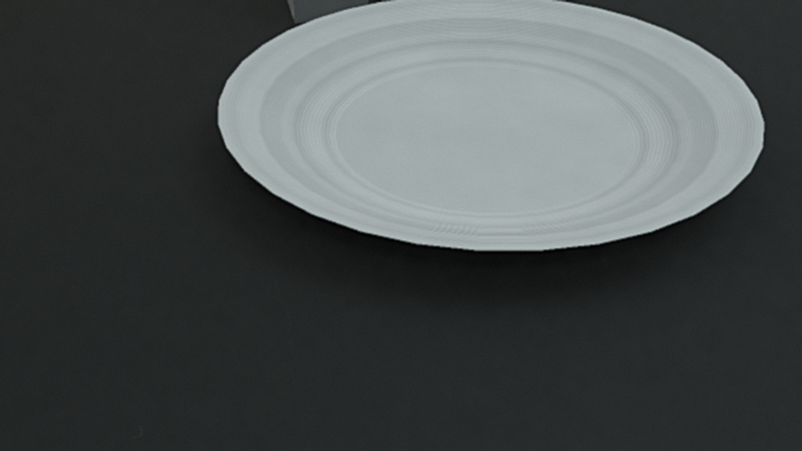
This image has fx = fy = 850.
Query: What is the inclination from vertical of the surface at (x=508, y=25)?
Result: 65 degrees.
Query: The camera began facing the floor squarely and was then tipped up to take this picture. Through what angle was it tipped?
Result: 54 degrees.
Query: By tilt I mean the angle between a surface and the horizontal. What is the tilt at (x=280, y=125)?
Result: 25 degrees.
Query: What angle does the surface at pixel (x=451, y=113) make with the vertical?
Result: 90 degrees.
